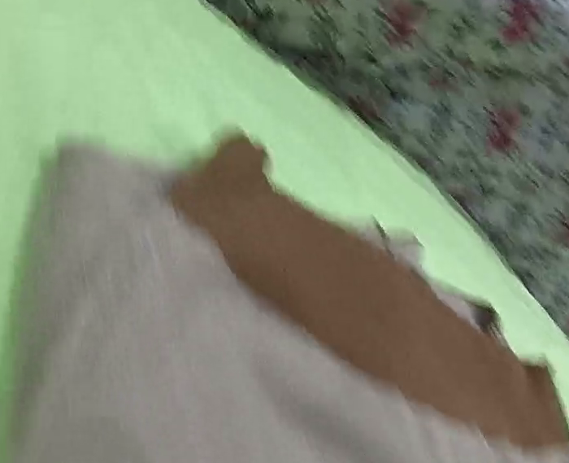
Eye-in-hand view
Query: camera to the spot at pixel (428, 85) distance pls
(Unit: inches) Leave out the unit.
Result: 16.5
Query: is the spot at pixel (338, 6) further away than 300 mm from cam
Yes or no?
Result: yes
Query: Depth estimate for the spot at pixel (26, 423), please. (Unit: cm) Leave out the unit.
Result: 12.5
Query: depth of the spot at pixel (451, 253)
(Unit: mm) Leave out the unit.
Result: 420
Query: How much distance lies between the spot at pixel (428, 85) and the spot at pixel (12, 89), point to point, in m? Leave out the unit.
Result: 0.334
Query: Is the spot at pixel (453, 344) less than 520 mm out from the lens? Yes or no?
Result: yes
